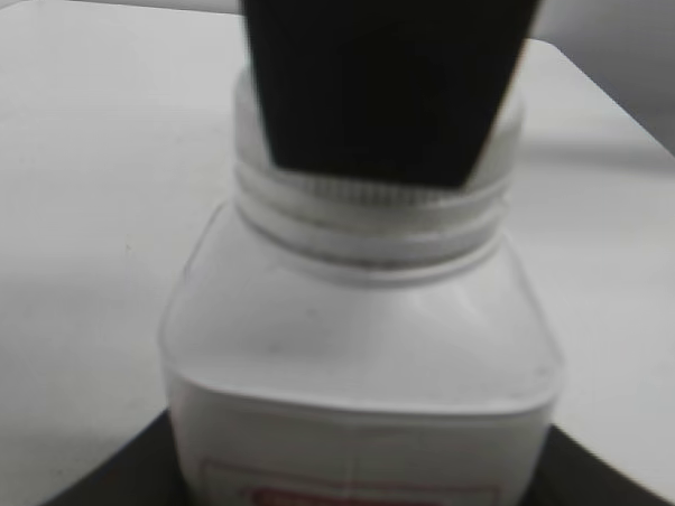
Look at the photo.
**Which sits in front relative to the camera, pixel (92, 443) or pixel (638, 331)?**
Pixel (92, 443)

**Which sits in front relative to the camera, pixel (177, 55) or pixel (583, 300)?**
Pixel (583, 300)

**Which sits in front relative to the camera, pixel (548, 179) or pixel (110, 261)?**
Pixel (110, 261)

